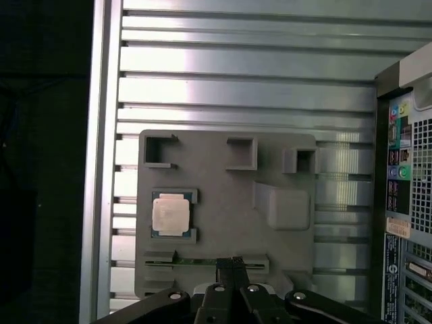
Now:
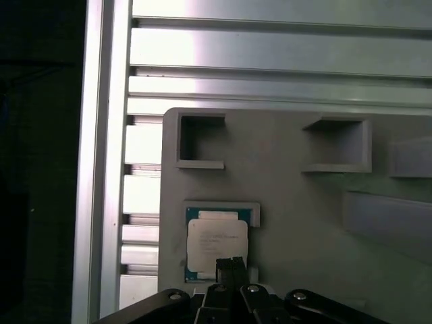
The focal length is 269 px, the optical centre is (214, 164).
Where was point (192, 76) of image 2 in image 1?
[159, 108]
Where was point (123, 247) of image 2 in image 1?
[114, 218]
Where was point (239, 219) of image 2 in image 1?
[184, 198]
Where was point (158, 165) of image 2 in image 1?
[136, 165]
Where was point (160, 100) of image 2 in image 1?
[139, 124]
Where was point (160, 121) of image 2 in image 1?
[138, 138]
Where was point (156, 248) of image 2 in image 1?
[135, 218]
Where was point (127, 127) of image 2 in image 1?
[117, 141]
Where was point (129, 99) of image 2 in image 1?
[118, 123]
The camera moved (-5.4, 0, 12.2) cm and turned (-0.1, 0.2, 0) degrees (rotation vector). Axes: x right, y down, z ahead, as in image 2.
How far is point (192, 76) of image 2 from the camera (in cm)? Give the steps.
Same point in image 1: (159, 108)
Lens distortion: small
Corrected for the turn = (159, 108) rotated by (0.1, -0.2, 0) degrees = (158, 107)
Shift in x = 158 - 192 = -34 px
Pixels from centre = 158 - 214 = -56 px
Depth = (focal length * move right - pixels from centre * move ahead) / shift = (269 * (-5.4) - (-56) * 12.2) / (-34) = (-1452.6 - (-683.2)) / (-34) = -769.4 / (-34) = 22.6 cm
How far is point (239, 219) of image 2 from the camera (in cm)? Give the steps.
Same point in image 1: (184, 198)
Lens distortion: small
Corrected for the turn = (184, 198) rotated by (0.1, -0.2, 0) degrees = (183, 198)
Shift in x = 183 - 239 = -56 px
Pixels from centre = 183 - 214 = -31 px
Depth = (focal length * move right - pixels from centre * move ahead) / shift = (269 * (-5.4) - (-31) * 12.2) / (-56) = (-1452.6 - (-378.2)) / (-56) = -1074.4 / (-56) = 19.2 cm
